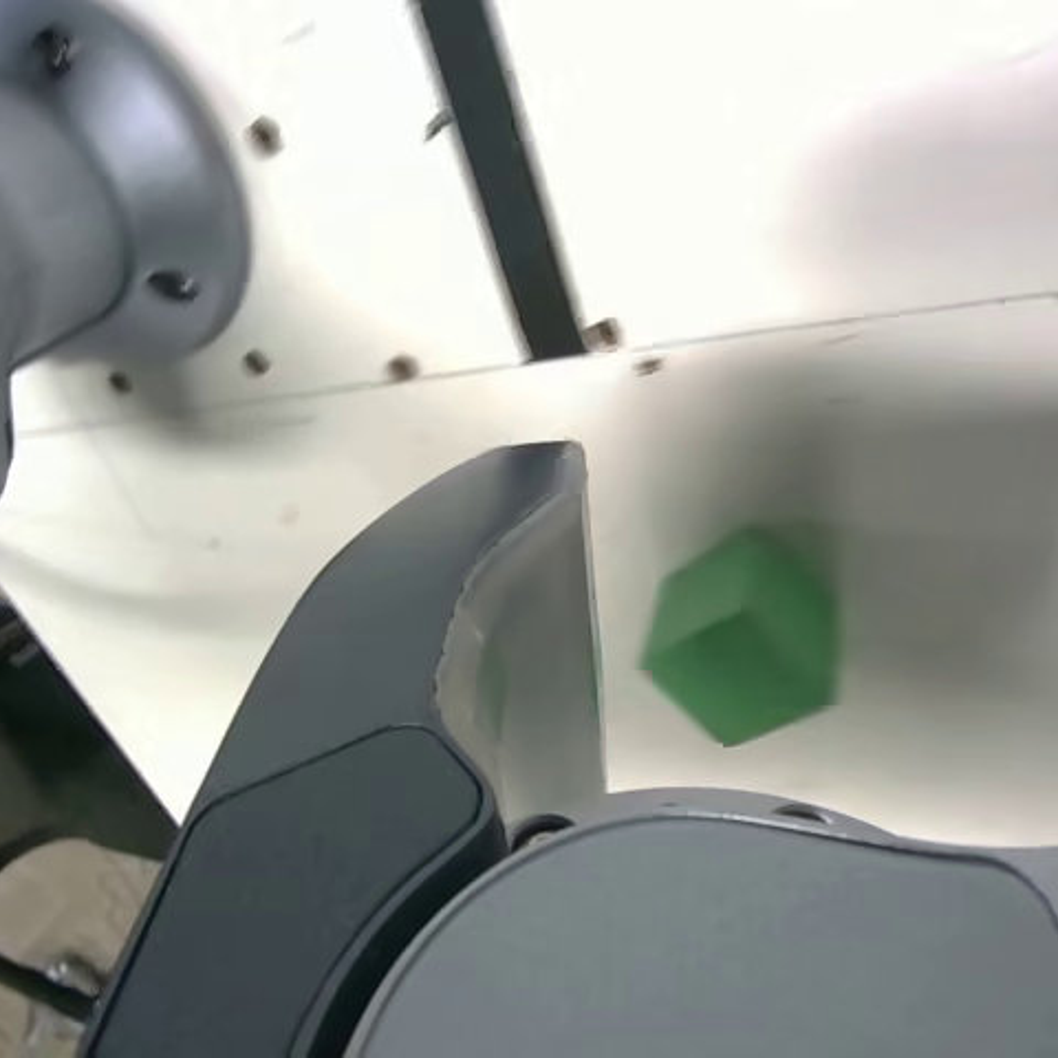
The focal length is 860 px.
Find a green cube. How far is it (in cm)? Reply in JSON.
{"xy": [741, 649], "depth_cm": 23.0}
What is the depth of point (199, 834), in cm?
6.9
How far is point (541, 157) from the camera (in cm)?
21.0
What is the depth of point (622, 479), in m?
0.257
